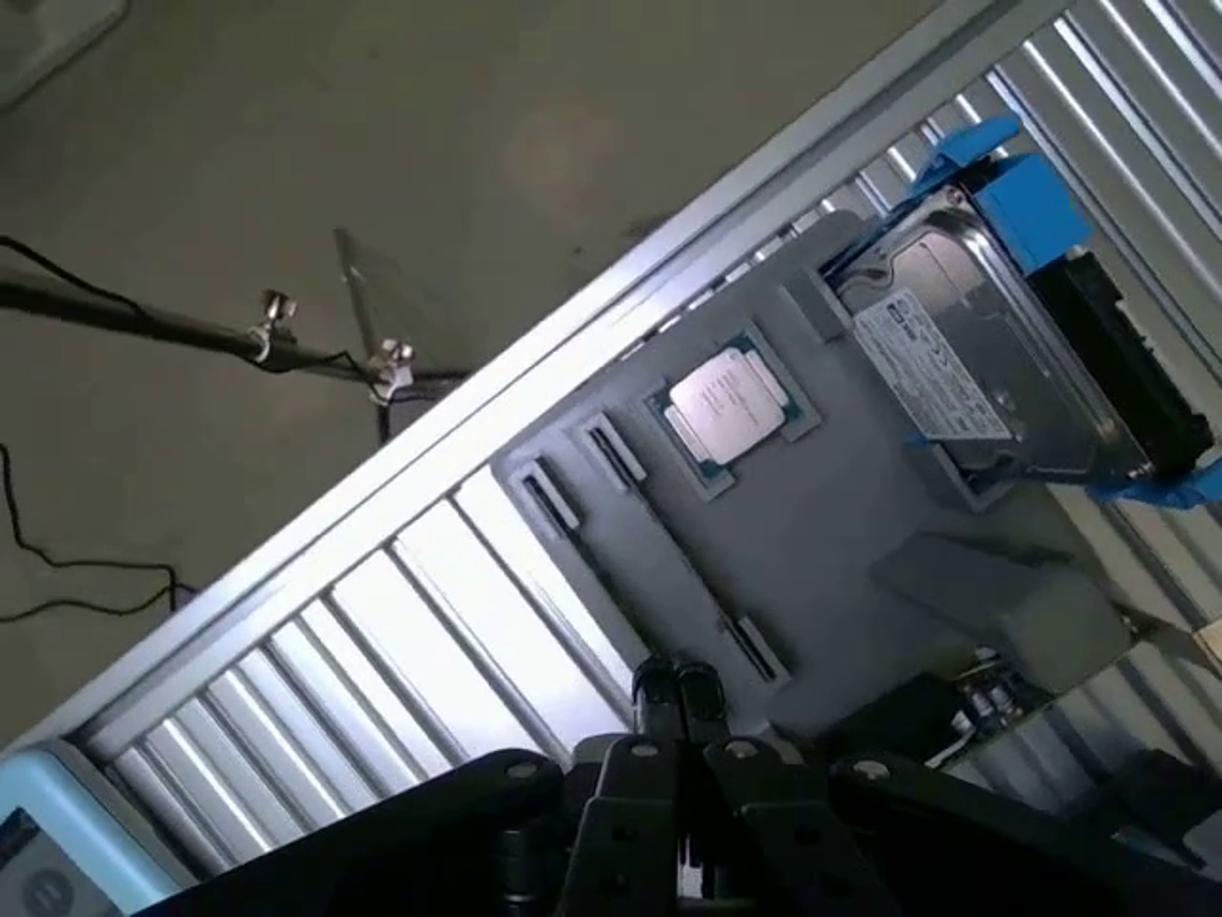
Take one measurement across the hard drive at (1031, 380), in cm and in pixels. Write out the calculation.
Physical size ≈ 9.8 cm
Edges: (913, 208), (1101, 482)
Size in the image = √((1101 − 913)² + (482 − 208)²) = 332 px
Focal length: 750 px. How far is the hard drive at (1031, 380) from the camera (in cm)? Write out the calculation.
Depth = focal length × physical size ÷ size in the image = 750 × 9.8 ÷ 332 = 22.1 cm
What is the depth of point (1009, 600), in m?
0.217
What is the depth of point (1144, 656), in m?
0.353
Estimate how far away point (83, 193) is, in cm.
125.9
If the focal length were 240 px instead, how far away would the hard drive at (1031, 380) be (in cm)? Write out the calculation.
Depth = focal length × physical size ÷ size in the image = 240 × 9.8 ÷ 332 = 7.1 cm
